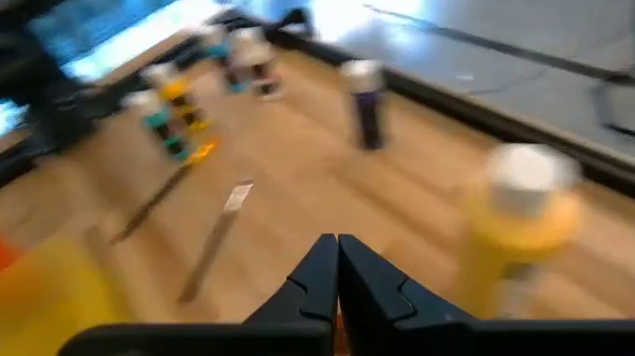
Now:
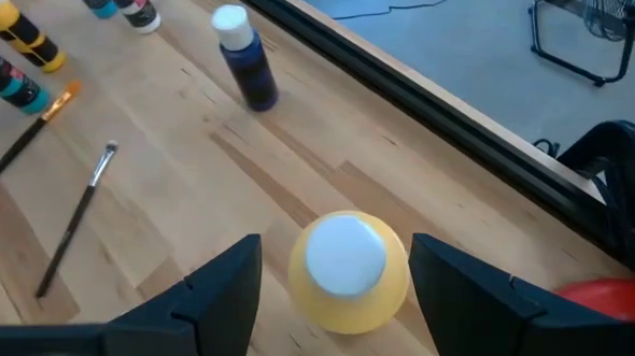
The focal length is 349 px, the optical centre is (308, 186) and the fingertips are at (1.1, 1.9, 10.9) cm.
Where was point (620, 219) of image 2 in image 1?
out of view
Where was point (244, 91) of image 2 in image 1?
[363, 132]
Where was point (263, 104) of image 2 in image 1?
[377, 144]
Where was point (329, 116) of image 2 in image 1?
[436, 151]
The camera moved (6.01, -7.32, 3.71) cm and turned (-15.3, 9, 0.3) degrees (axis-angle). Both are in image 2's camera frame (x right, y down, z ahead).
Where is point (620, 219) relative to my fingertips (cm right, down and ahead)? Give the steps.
Same point in image 1: out of view, so can't triangulate
Estimated depth: about 24.3 cm
Right of the camera: about 22.0 cm
Down from the camera: about 2.3 cm
From the fingertips = (right, down, depth) - fingertips = (22.0, 2.3, 24.3) - (1.1, 1.9, 10.9) = (20.9, 0.4, 13.4) cm
Between the fingers? no
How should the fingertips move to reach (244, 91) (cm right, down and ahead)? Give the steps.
Same point in image 1: (363, 132)
Lens distortion: small
Corrected for the turn = (363, 132) rotated by (15.3, -9, -0.3) degrees = (309, 31)
Shift in x = 309 - 244 = 65 px
Pixels from centre = 309 - 308 = 1 px
Depth = (focal length * move right - pixels from centre * move ahead) / shift = (349 * 6.01 - 1 * 3.71) / 65 = (2097.49 - 3.71) / 65 = 2093.78 / 65 = 32.2 cm
Right of the camera = (x - centre x) * depth / focal length = (244 - 308) * 32.2 / 349 = -5.9 cm
Down from the camera = (y - centre y) * depth / focal length = (91 - 186) * 32.2 / 349 = -8.8 cm
From the fingertips = (right, down, depth) - fingertips = (-5.9, -8.8, 32.2) - (1.1, 1.9, 10.9) = (-7.0, -10.7, 21.3) cm
Between the fingers? no
